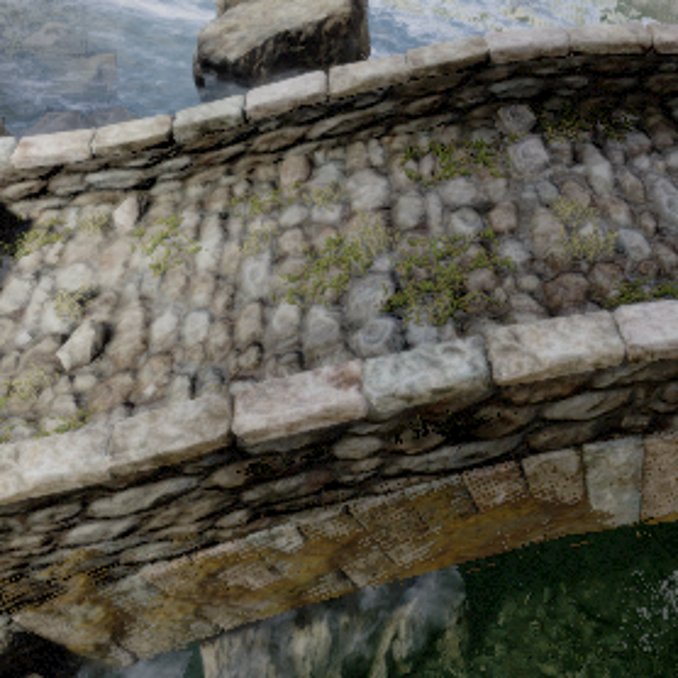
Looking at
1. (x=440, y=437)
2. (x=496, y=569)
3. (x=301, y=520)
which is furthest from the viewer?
(x=496, y=569)

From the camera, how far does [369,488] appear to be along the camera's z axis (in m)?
4.82

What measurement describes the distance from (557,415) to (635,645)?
4.61 meters

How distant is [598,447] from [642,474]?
48 centimetres

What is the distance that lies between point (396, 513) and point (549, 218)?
261 cm

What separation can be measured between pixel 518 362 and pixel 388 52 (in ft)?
54.0

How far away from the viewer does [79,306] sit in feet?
22.2

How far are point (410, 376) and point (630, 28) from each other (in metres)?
4.47

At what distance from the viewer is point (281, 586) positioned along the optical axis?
5.47 metres

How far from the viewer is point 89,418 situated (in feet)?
19.2

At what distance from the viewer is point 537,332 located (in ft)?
13.6

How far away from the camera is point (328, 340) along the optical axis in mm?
5604

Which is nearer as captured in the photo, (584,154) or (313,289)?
(313,289)

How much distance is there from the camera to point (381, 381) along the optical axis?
4238 millimetres

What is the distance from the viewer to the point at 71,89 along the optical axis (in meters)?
14.2

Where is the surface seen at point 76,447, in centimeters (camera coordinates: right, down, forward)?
(-141, 62, 472)

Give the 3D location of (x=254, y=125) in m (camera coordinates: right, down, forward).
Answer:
(-0.68, -1.90, 7.29)

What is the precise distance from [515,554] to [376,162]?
4491mm

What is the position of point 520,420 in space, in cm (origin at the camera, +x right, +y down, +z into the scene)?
(107, 48, 440)

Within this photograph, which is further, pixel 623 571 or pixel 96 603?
pixel 623 571

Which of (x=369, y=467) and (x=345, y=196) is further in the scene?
(x=345, y=196)

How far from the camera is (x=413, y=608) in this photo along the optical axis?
6966mm

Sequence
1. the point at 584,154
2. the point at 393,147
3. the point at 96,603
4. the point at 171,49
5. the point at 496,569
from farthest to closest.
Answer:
the point at 171,49, the point at 496,569, the point at 393,147, the point at 584,154, the point at 96,603
